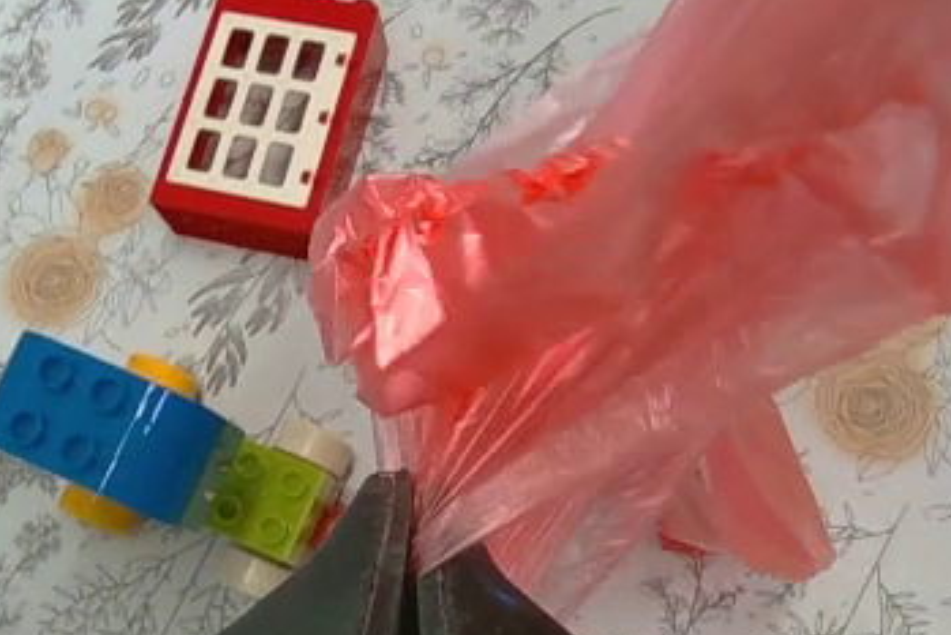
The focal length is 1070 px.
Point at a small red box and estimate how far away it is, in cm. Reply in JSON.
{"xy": [290, 66], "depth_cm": 40.1}
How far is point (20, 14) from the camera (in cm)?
45.8
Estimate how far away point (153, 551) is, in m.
0.39
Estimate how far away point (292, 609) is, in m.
0.10
